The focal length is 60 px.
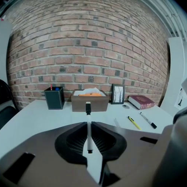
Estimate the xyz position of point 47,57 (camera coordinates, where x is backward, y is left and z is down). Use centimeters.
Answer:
(-25.8, 29.3, -23.8)

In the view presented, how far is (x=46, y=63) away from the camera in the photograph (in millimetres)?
270

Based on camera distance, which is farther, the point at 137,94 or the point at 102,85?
the point at 137,94

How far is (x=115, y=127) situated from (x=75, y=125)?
69 millimetres

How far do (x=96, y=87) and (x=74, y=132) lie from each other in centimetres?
34.6

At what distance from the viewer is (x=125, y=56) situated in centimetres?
34.9

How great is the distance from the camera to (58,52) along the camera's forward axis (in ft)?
0.870

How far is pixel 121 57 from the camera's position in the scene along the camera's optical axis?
348 mm

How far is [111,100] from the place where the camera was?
41.4 cm

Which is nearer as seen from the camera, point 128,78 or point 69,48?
point 69,48

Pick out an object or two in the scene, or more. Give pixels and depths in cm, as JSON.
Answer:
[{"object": "marker", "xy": [90, 140], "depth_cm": 9.4}]

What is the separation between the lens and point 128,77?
41.5cm

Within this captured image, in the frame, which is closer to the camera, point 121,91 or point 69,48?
point 69,48

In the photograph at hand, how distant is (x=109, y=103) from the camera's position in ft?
1.407

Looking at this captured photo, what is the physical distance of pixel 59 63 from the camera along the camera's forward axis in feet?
0.955

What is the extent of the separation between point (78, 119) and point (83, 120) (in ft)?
0.069

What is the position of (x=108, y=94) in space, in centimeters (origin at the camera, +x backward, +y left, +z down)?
(-43.4, -11.9, 1.2)

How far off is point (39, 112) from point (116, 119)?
0.427 m
